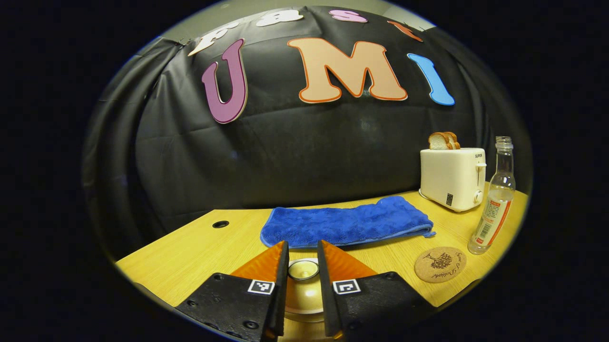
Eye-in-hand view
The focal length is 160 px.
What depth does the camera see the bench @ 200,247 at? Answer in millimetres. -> Approx. 239 millimetres.
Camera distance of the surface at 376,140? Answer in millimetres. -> Approx. 376 millimetres.
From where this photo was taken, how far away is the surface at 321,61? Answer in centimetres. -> Approx. 32.1 centimetres.
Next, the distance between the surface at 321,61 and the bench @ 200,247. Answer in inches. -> Approx. 24.6 inches.
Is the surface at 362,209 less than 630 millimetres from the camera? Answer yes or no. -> Yes.
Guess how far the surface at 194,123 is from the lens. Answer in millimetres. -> Approx. 427 millimetres.
